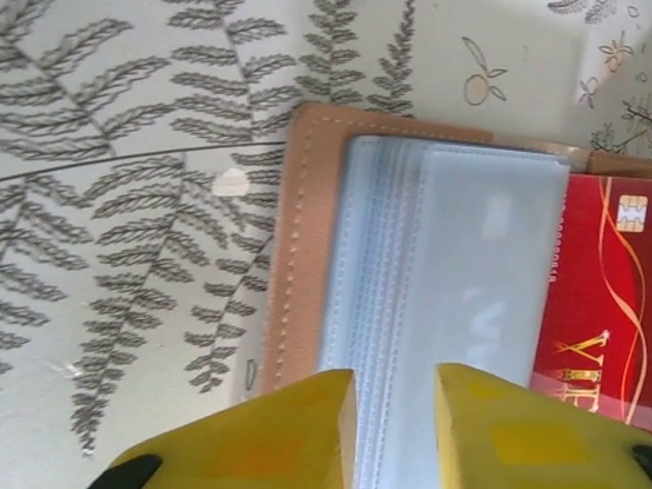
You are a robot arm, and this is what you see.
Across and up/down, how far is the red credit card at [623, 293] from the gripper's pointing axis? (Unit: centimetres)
Right 6.9 cm, down 2.5 cm
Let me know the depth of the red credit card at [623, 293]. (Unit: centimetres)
Approx. 16.0 cm
